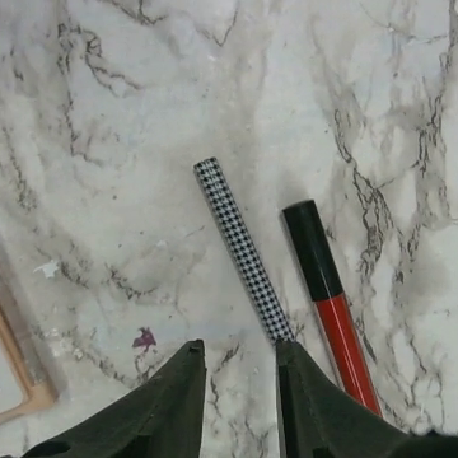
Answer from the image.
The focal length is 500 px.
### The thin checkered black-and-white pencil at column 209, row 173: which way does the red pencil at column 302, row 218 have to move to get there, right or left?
Left

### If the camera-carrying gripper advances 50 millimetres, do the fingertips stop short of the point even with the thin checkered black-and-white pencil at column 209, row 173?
Yes

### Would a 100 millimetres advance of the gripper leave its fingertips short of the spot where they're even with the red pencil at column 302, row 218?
No

